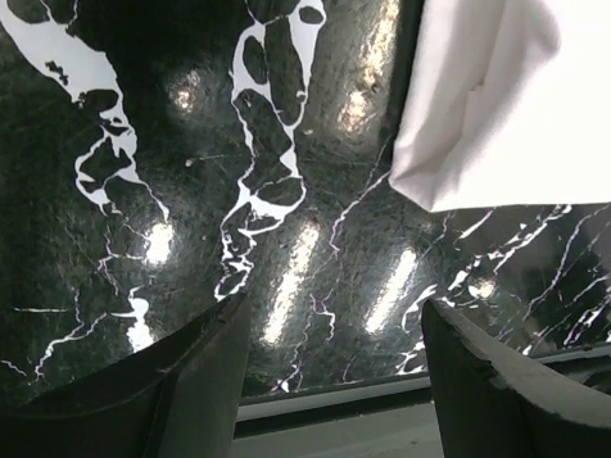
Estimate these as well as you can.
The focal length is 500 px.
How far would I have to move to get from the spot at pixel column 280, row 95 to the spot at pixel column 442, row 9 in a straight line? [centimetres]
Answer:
5.5 centimetres
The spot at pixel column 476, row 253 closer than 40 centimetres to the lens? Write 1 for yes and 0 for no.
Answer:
1
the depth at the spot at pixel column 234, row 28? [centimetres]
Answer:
13.7 centimetres
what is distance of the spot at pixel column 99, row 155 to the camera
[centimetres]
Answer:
15.0 centimetres
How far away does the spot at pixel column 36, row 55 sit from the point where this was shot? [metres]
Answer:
0.127 metres
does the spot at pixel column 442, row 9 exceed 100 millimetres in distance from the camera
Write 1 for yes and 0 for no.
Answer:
1
